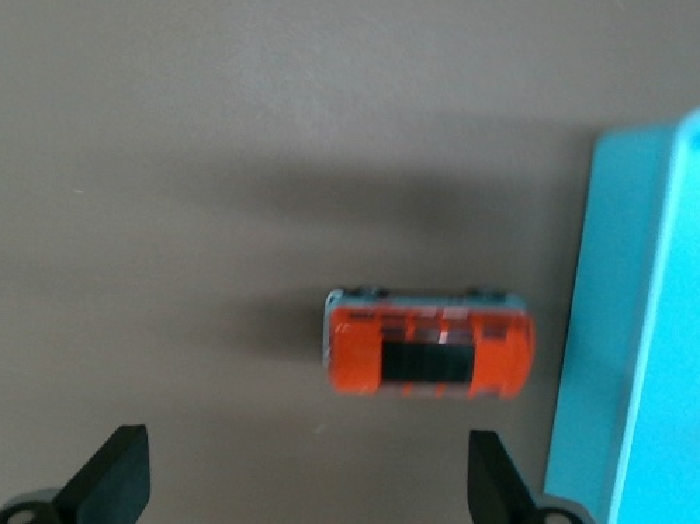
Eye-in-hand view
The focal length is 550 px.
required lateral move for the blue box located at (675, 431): right
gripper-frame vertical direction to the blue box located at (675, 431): down
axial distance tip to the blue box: 7 inches
